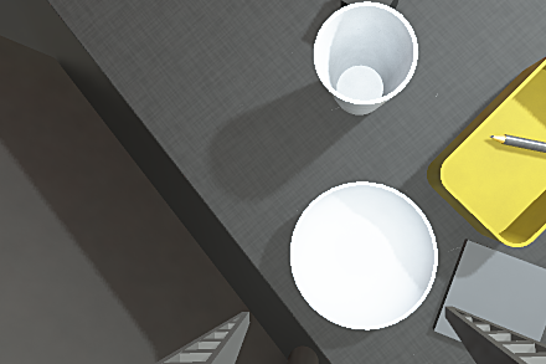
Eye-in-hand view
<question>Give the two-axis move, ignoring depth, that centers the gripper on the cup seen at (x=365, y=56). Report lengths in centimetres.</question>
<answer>Right by 3.4 centimeters and up by 18.5 centimeters.</answer>
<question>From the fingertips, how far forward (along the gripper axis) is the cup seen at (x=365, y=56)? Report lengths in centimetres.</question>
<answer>19.6 centimeters.</answer>
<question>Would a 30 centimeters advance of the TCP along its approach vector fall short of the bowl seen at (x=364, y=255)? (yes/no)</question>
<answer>No.</answer>
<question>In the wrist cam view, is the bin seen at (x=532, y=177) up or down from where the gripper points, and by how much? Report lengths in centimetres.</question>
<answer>Up by 6.0 centimeters.</answer>
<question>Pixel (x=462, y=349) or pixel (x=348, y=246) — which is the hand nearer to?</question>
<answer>Pixel (x=348, y=246).</answer>
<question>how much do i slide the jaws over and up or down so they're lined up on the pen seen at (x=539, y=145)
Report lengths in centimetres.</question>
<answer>Right by 21.1 centimeters and up by 9.2 centimeters.</answer>
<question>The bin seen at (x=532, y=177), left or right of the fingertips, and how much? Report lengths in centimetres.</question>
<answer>Right by 21.0 centimeters.</answer>
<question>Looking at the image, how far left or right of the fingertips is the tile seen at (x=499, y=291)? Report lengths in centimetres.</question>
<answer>Right by 17.2 centimeters.</answer>
